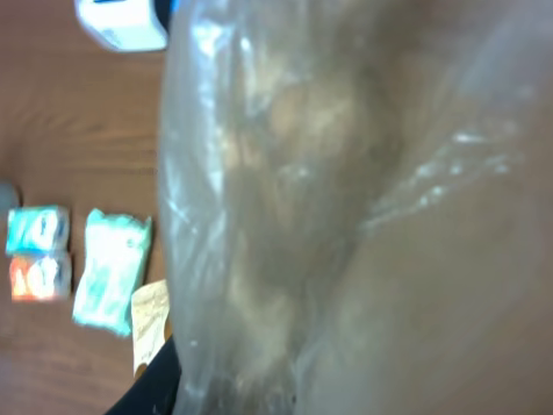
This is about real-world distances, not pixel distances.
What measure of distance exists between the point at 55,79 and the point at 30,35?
8.9cm

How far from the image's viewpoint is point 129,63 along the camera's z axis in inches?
17.82

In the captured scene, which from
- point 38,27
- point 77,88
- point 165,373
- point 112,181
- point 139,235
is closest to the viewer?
point 165,373

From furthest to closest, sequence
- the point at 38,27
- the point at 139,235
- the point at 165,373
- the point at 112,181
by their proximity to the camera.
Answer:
1. the point at 38,27
2. the point at 112,181
3. the point at 139,235
4. the point at 165,373

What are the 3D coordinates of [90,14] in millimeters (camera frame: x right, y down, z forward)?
(-201, -208, 398)

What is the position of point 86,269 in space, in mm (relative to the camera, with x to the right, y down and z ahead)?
(-212, 69, 415)

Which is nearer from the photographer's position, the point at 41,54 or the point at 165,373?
the point at 165,373

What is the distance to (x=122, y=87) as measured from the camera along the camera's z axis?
45.3 centimetres

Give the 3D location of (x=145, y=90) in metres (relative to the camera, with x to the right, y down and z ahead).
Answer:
(-0.155, -0.139, 0.441)

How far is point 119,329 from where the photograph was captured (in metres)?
0.400

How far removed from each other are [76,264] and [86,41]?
286mm

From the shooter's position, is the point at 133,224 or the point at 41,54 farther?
the point at 41,54

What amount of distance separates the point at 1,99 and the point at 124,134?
0.231 m

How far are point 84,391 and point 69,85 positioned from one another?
0.379m

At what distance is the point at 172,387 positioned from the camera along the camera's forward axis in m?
0.062

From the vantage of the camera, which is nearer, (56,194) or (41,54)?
(56,194)

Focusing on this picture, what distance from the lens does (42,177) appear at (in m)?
0.481

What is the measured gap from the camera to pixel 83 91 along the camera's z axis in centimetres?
47.3

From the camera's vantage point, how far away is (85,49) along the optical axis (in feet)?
1.567

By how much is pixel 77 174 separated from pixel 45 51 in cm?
18.7

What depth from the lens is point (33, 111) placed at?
0.498 m

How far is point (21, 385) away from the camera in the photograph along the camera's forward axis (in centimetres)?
46.4

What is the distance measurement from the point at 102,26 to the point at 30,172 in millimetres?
220
